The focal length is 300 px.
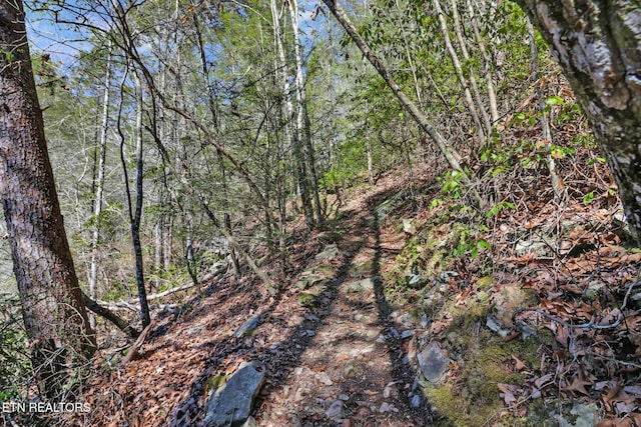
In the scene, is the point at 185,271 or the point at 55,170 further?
the point at 55,170

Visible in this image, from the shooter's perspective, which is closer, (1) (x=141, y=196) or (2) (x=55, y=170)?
(1) (x=141, y=196)

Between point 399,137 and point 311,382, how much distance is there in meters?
7.12

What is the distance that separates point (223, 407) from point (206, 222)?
16.9 ft

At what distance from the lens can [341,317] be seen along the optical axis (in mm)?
4539

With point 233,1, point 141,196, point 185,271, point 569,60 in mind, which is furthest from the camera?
point 185,271

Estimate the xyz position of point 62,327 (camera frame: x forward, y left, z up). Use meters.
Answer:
(3.59, 3.05, -1.35)

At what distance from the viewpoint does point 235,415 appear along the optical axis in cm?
288

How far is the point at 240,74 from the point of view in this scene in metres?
6.19

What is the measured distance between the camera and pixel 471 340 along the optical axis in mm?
2773

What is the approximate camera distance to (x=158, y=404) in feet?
11.1

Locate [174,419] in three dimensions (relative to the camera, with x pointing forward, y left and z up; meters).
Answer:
(3.12, 1.50, -2.12)

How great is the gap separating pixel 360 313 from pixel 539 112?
334cm

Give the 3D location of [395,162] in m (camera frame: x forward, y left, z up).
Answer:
(12.40, -3.04, 2.08)

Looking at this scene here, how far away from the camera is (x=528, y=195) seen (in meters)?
3.67

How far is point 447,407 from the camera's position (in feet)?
8.39

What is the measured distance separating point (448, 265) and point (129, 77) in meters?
7.61

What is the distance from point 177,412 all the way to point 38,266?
236 cm

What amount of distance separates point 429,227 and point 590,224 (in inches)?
105

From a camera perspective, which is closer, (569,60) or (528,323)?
(569,60)

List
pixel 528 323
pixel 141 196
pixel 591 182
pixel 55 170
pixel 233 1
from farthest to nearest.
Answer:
1. pixel 55 170
2. pixel 141 196
3. pixel 233 1
4. pixel 591 182
5. pixel 528 323

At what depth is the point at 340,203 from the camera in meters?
12.5

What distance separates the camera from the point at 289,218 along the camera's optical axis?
8.49 metres
